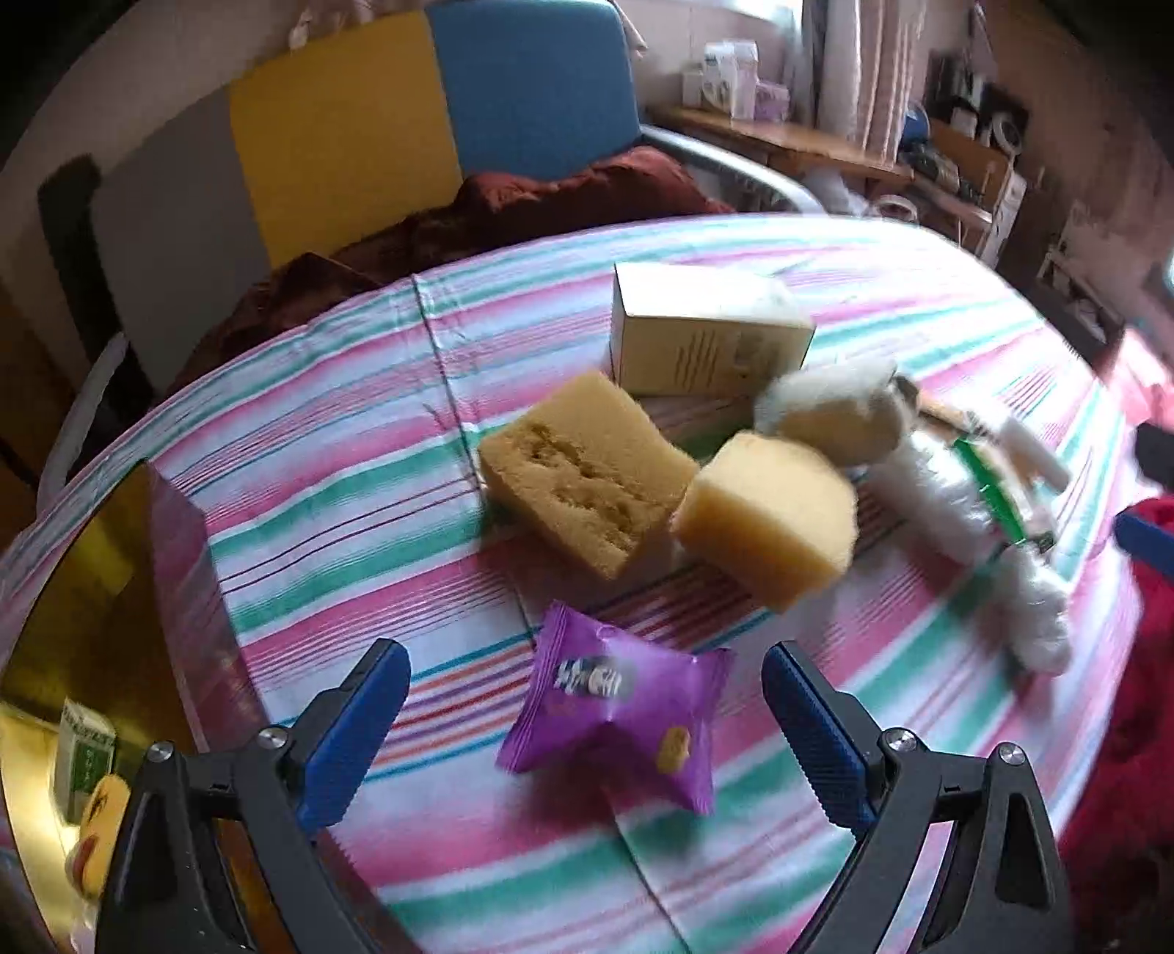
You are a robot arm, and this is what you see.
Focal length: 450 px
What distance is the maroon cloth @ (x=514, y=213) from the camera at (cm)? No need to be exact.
Roughly 45 cm.
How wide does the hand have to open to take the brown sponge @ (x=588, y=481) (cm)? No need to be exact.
Roughly 7 cm.
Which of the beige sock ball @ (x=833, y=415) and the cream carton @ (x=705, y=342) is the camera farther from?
The cream carton.
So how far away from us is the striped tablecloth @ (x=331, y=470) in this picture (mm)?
Roughly 201 mm.
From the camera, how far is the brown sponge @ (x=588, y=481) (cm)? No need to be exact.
Roughly 16 cm.
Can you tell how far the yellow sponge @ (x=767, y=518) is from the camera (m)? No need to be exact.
Roughly 0.13 m.
